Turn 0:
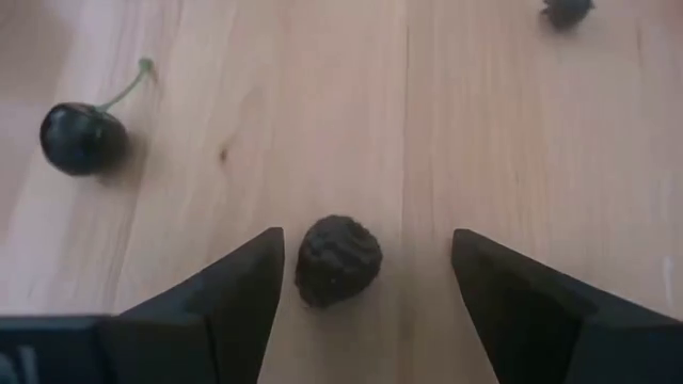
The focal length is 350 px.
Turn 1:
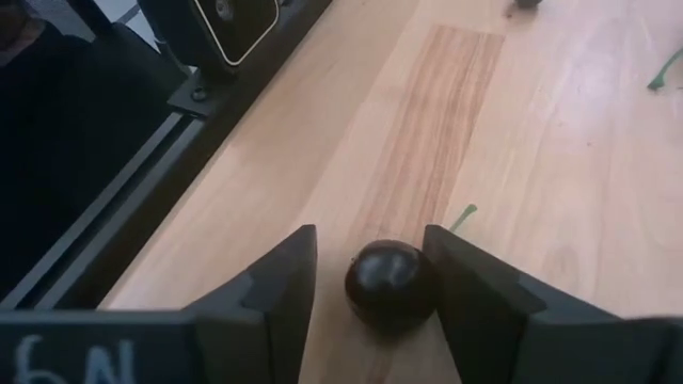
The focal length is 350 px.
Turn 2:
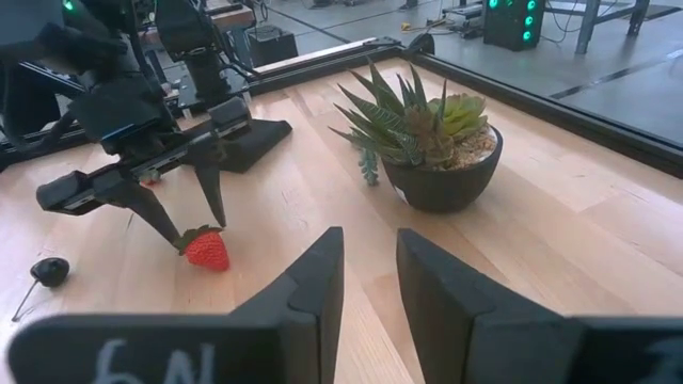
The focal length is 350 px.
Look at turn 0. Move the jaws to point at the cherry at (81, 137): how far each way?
9.3 cm left; 3.3 cm up.

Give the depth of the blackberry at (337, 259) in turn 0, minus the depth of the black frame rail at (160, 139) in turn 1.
-3.4 cm.

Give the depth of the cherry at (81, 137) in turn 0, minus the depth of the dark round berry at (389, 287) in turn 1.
2.1 cm.

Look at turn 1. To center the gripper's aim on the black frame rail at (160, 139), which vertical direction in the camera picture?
Up.

